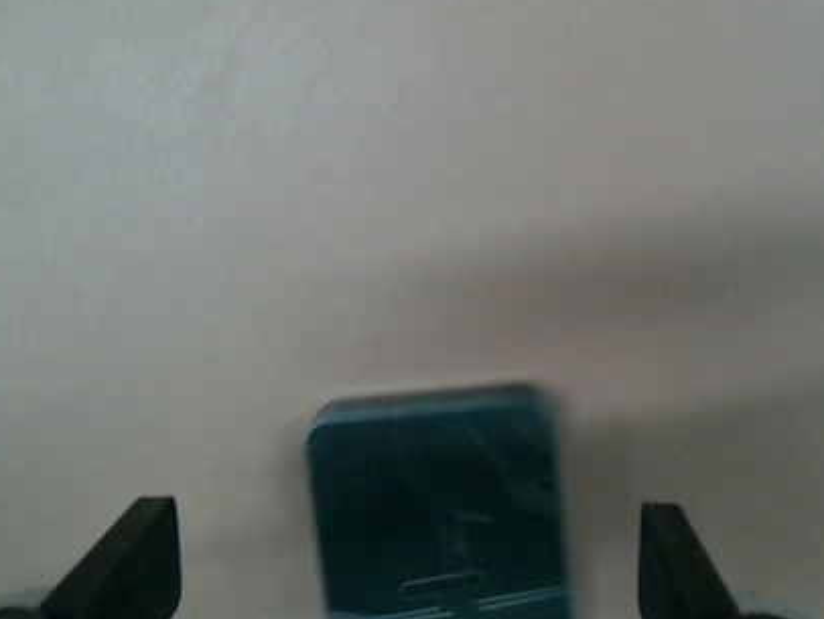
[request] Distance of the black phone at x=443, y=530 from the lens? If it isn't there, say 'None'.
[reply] ~22.4 centimetres
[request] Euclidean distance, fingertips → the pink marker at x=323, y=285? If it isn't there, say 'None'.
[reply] None
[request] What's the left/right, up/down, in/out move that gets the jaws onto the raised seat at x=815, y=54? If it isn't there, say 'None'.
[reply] None
